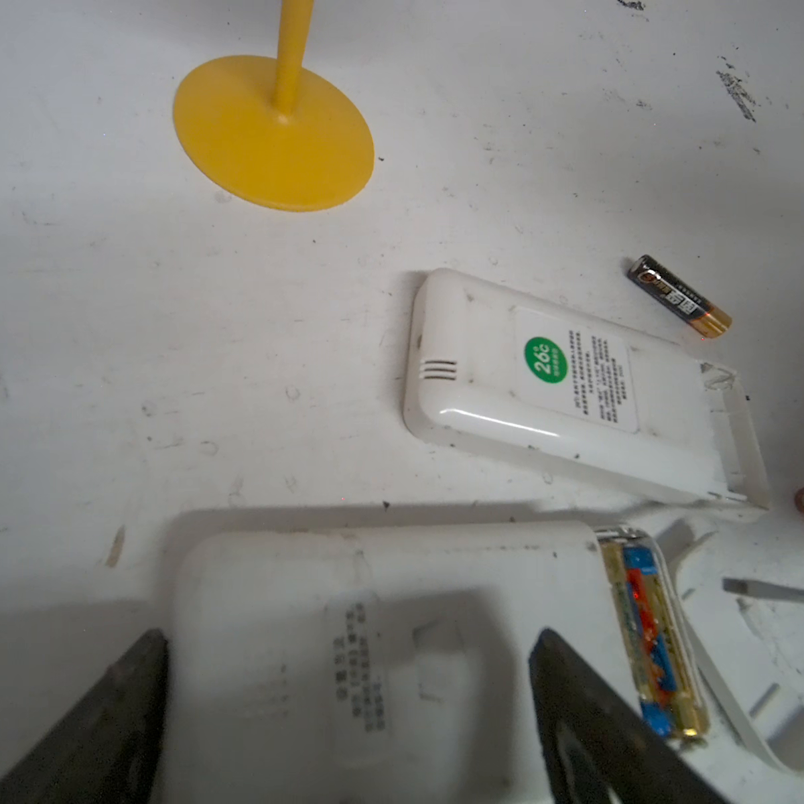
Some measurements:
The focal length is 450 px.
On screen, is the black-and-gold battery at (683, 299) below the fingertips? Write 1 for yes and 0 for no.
0

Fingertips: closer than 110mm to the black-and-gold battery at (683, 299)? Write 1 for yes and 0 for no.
0

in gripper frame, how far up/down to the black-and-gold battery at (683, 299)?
up: 36mm

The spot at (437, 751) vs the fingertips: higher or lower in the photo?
lower

